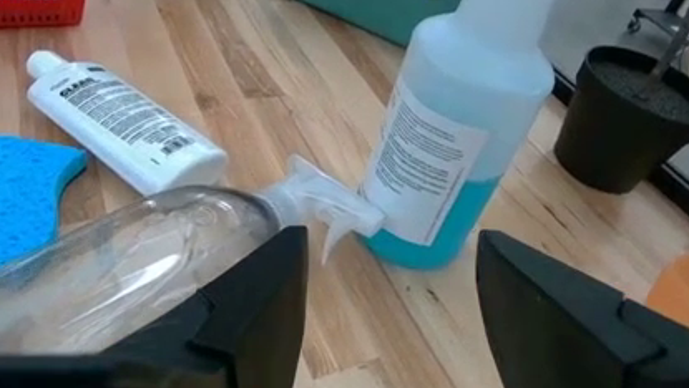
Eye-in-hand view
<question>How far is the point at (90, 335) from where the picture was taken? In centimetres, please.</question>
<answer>25.4 cm</answer>
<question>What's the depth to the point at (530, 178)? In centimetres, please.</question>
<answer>49.6 cm</answer>
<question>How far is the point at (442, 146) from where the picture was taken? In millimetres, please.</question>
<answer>308 mm</answer>
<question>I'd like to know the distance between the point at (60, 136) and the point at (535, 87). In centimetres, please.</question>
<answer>33.3 cm</answer>
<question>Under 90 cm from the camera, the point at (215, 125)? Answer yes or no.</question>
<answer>yes</answer>
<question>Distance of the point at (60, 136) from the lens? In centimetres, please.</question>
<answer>39.6 cm</answer>
